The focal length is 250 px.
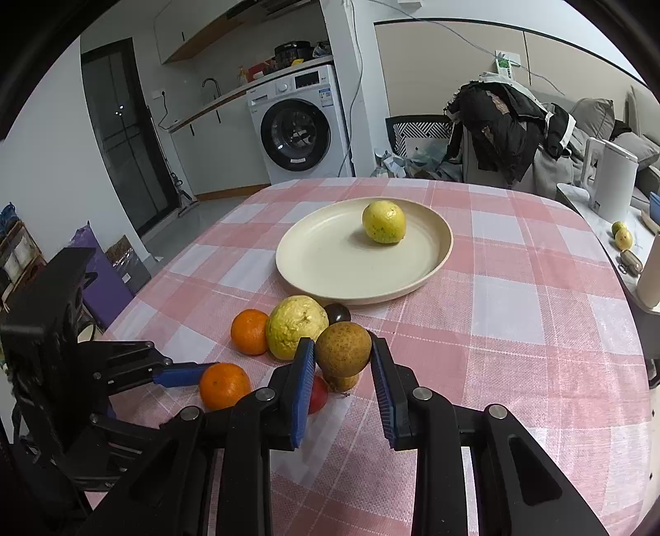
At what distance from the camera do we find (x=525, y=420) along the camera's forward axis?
0.118 meters

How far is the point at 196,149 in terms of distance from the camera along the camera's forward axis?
5.786 ft

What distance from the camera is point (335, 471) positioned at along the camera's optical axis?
0.414 feet

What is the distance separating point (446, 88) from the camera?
4.052ft

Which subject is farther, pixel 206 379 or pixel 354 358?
pixel 206 379

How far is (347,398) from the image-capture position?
165mm

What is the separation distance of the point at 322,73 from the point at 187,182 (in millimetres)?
1798

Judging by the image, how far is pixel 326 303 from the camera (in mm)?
216

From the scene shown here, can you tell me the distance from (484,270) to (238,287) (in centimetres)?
27.6

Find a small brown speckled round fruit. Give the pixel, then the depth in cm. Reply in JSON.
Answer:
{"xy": [343, 349], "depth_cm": 10.9}

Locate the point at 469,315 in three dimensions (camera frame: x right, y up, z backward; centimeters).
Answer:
(10.9, -2.7, -19.5)

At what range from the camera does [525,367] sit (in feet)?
0.481

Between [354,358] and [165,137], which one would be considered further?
[165,137]

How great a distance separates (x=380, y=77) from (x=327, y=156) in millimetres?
716

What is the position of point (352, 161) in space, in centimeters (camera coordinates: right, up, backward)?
(6.8, 74.3, -140.7)

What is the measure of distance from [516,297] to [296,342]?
0.198 m

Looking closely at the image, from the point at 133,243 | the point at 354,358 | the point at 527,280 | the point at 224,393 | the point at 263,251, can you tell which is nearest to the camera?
the point at 354,358

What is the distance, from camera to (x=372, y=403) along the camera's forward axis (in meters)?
0.159
